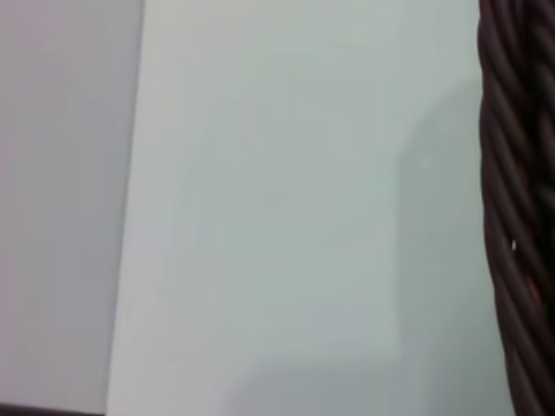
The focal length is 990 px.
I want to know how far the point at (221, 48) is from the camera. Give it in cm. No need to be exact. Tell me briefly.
37 centimeters from the camera.
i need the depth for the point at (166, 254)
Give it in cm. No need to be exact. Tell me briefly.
Approximately 35 centimeters.
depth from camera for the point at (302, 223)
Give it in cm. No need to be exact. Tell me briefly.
About 35 centimeters from the camera.
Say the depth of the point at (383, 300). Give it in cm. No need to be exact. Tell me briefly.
It's 34 centimeters away.
